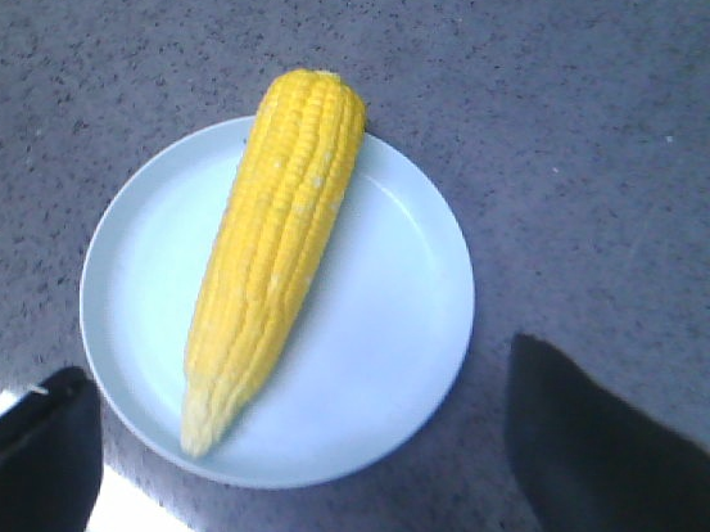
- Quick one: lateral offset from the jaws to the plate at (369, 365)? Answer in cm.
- right: 3.1 centimetres
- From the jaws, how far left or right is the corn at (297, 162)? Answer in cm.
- left: 0.3 centimetres
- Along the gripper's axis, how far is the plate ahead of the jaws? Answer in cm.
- 16.1 centimetres
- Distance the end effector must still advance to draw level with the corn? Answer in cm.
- 17.0 centimetres
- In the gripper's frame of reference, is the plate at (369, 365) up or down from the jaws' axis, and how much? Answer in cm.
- down: 9.2 centimetres
